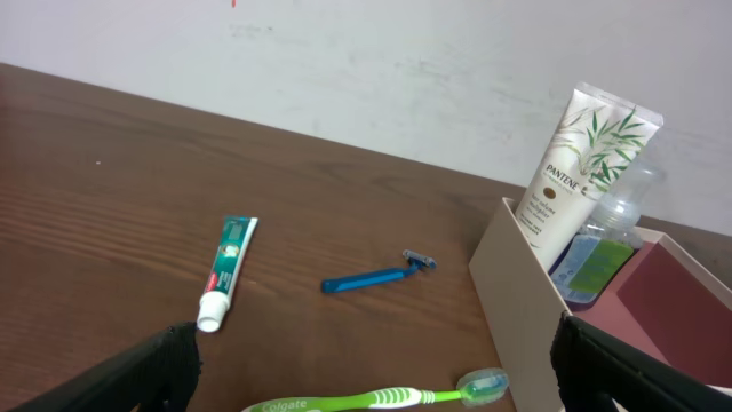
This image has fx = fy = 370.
### What's the forward offset of the blue razor @ (359, 280) from the fingertips along the tool axis?
a. 36.9 cm
b. 20.6 cm
b.

### What's the forward offset of the green toothbrush @ (484, 383) from the fingertips along the tool axis?
a. 18.1 cm
b. 11.3 cm
b.

### What's the forward offset of the toothpaste @ (240, 224) from the fingertips along the tool axis?
a. 24.0 cm
b. 52.1 cm
c. 112.8 cm
d. 244.6 cm
a.

### In camera terms, does the TCP go up or down to point at the green toothbrush @ (484, 383)?
a. up
b. down
b.

### Where does the green toothbrush @ (484, 383) sit, left or right, with respect to the gripper?
a. left
b. right
b.

### What's the lateral misalignment of the blue razor @ (359, 280) relative to the jaws?
left by 0.8 cm

